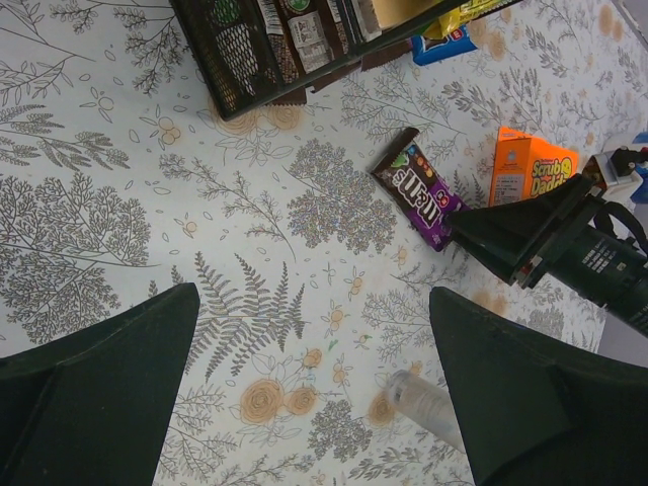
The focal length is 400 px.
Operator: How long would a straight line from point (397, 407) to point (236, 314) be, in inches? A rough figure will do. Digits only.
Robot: 8
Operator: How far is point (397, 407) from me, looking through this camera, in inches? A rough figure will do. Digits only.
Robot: 16
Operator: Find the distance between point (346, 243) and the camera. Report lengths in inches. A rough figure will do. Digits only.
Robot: 14
